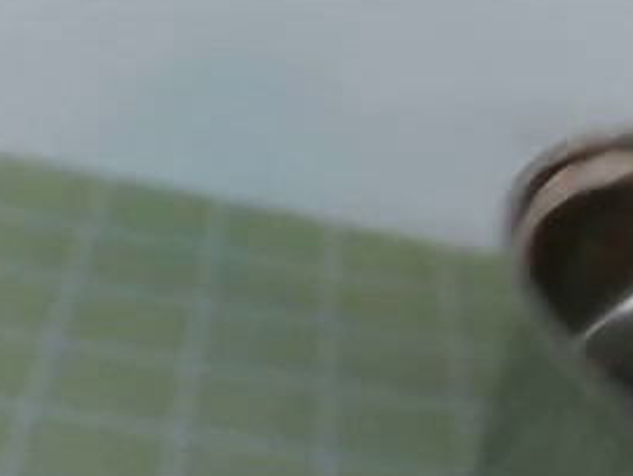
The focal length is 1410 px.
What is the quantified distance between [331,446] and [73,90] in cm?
20.3

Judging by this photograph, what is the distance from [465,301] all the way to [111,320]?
0.153m

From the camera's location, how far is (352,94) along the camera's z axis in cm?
59.6

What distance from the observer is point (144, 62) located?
59.6 cm

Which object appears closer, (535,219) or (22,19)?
(535,219)

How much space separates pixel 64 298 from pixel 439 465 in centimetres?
16.5

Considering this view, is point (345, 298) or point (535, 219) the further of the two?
point (345, 298)

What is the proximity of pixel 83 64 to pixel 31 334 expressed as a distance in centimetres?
12.5

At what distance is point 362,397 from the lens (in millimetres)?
532

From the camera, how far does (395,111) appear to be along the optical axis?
59.9 cm

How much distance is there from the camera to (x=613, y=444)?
314mm

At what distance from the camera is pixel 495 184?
0.613 m

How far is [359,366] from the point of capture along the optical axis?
0.550 meters

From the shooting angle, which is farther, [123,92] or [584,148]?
[123,92]

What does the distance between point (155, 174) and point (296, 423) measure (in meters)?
0.163

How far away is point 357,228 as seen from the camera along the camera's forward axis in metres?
0.639

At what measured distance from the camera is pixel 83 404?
506 millimetres

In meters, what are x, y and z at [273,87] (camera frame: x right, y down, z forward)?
(-0.018, -0.064, 0.597)

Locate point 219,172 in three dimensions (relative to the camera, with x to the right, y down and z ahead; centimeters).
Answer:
(-4.3, -2.9, 62.3)

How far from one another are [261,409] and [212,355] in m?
0.037

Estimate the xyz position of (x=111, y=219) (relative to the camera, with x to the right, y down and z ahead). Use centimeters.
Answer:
(-9.0, -0.8, 62.6)
